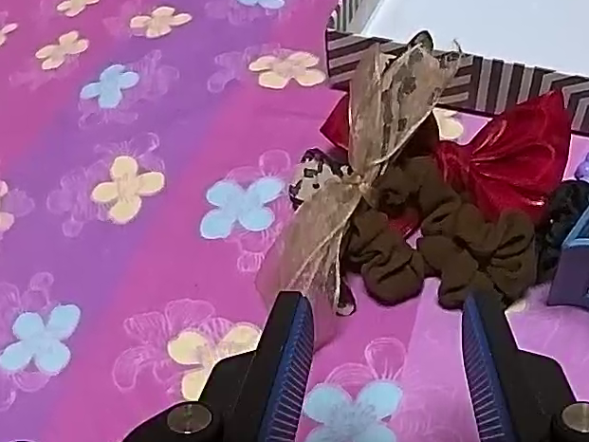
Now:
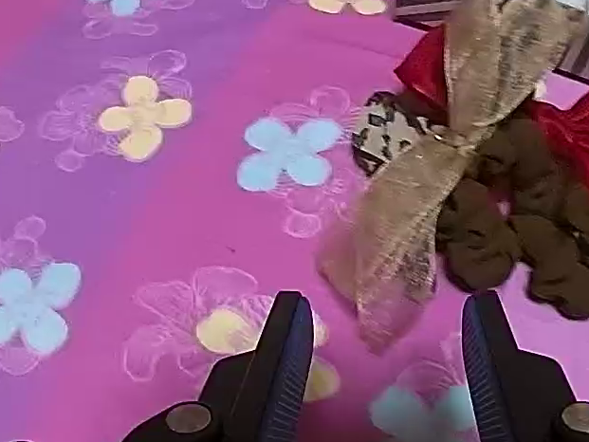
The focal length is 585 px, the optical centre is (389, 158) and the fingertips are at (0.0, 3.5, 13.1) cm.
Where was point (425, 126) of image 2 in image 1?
[347, 173]
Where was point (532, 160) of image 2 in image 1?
[429, 190]
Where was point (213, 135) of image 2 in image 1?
[182, 198]
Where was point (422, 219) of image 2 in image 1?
[327, 246]
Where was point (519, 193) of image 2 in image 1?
[424, 220]
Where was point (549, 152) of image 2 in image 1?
[448, 181]
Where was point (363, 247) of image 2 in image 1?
[285, 274]
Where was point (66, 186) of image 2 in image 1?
[69, 247]
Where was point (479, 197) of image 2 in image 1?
[379, 224]
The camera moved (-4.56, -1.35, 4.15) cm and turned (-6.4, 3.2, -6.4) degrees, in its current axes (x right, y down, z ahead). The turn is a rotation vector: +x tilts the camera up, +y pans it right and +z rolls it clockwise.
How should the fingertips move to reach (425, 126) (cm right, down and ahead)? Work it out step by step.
In image 1: (347, 173)
Lens distortion: small
With the camera's turn undone = (347, 173) rotated by (6.4, -3.2, 6.4) degrees = (316, 101)
Disparity in x = 316 - 425 = -109 px
Pixels from centre = 316 - 389 = -73 px
Depth = (focal length * move right - pixels from centre * move ahead) / disparity = (585 * (-4.56) - (-73) * 4.15) / (-109) = (-2667.6 - (-302.95)) / (-109) = -2364.65 / (-109) = 21.7 cm
Right of the camera = (x - centre x) * depth / focal length = (425 - 389) * 21.7 / 585 = 1.3 cm
Down from the camera = (y - centre y) * depth / focal length = (126 - 158) * 21.7 / 585 = -1.2 cm
From the fingertips = (right, down, depth) - fingertips = (1.3, -1.2, 21.7) - (0.0, 3.5, 13.1) = (1.3, -4.7, 8.6) cm
Would the fingertips close on that exact spot? no
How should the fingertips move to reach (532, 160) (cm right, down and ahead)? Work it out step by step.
In image 1: (429, 190)
Lens distortion: small
With the camera's turn undone = (429, 190) rotated by (6.4, -3.2, 6.4) degrees = (396, 127)
Disparity in x = 396 - 532 = -136 px
Pixels from centre = 396 - 389 = 7 px
Depth = (focal length * move right - pixels from centre * move ahead) / disparity = (585 * (-4.56) - 7 * 4.15) / (-136) = (-2667.6 - 29.05) / (-136) = -2696.65 / (-136) = 19.8 cm
Right of the camera = (x - centre x) * depth / focal length = (532 - 389) * 19.8 / 585 = 4.8 cm
Down from the camera = (y - centre y) * depth / focal length = (160 - 158) * 19.8 / 585 = 0.1 cm
From the fingertips = (right, down, depth) - fingertips = (4.8, 0.1, 19.8) - (0.0, 3.5, 13.1) = (4.8, -3.4, 6.7) cm
Would the fingertips close on that exact spot? no
